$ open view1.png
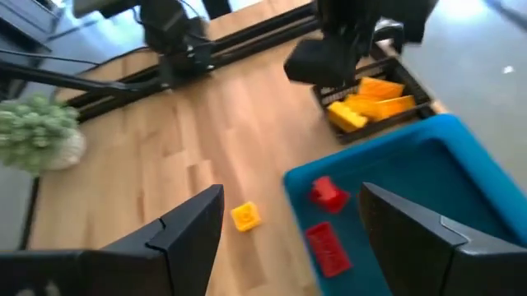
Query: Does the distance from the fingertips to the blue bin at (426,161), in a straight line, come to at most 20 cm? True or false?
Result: false
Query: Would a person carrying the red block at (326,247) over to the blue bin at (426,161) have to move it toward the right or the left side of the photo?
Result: right
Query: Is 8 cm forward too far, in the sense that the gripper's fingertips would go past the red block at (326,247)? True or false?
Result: false
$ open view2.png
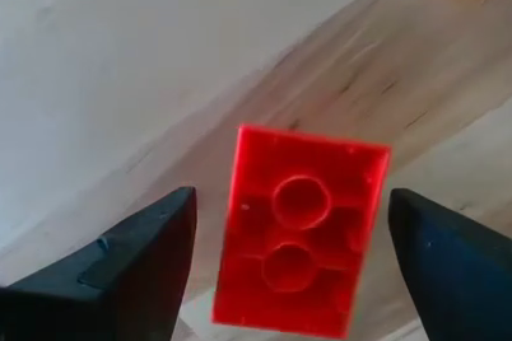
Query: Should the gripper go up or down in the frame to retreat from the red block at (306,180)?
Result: down
